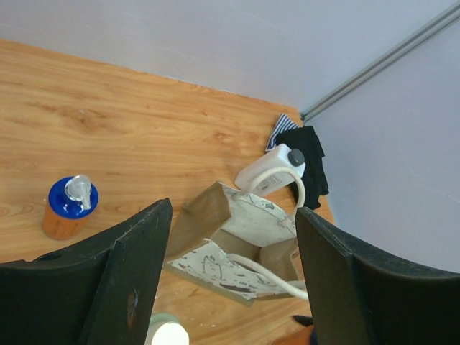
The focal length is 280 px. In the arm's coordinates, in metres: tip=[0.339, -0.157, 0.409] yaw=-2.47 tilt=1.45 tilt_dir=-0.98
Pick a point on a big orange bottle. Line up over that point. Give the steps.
Big orange bottle: pixel (74, 197)
Going straight down, the gripper lands at: (92, 294)
Offset right in the picture ≈ -0.072 m
Offset up in the picture ≈ 0.079 m
Picture right, in the arm's axes = (cos(yaw), sin(yaw)) = (cos(-2.47), sin(-2.47)) = (-0.783, -0.622)
Picture up, in the arm's axes = (-sin(yaw), cos(yaw)) = (0.622, -0.783)
Move = offset right × picture right + offset up × picture up = -0.072 × (-0.783, -0.622) + 0.079 × (0.622, -0.783) = (0.106, -0.017) m
Goal = tip + move = (0.339, -0.157) + (0.106, -0.017) = (0.445, -0.174) m
Distance to move = √(0.106² + (-0.017)²) = 0.107 m
Already lined up (within 0.02 m)? 0.107 ≥ 0.02, so no
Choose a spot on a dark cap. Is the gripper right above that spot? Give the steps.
Dark cap: pixel (296, 157)
Going straight down, the gripper lands at: (92, 294)
Offset right in the picture ≈ 0.283 m
Offset up in the picture ≈ 0.271 m
Picture right, in the arm's axes = (cos(yaw), sin(yaw)) = (cos(-2.47), sin(-2.47)) = (-0.783, -0.622)
Picture up, in the arm's axes = (-sin(yaw), cos(yaw)) = (0.622, -0.783)
Move = offset right × picture right + offset up × picture up = 0.283 × (-0.783, -0.622) + 0.271 × (0.622, -0.783) = (-0.053, -0.388) m
Goal = tip + move = (0.339, -0.157) + (-0.053, -0.388) = (0.286, -0.545) m
Distance to move = √((-0.053)² + (-0.388)²) = 0.392 m
Lined up (within 0.02 m)? 0.392 ≥ 0.02, so no
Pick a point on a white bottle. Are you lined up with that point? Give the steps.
White bottle: pixel (282, 156)
Going straight down, the gripper lands at: (92, 294)
Offset right in the picture ≈ 0.258 m
Offset up in the picture ≈ 0.274 m
Picture right, in the arm's axes = (cos(yaw), sin(yaw)) = (cos(-2.47), sin(-2.47)) = (-0.783, -0.622)
Picture up, in the arm's axes = (-sin(yaw), cos(yaw)) = (0.622, -0.783)
Move = offset right × picture right + offset up × picture up = 0.258 × (-0.783, -0.622) + 0.274 × (0.622, -0.783) = (-0.032, -0.375) m
Goal = tip + move = (0.339, -0.157) + (-0.032, -0.375) = (0.307, -0.532) m
Distance to move = √((-0.032)² + (-0.375)²) = 0.376 m
Lined up (within 0.02 m)? 0.376 ≥ 0.02, so no
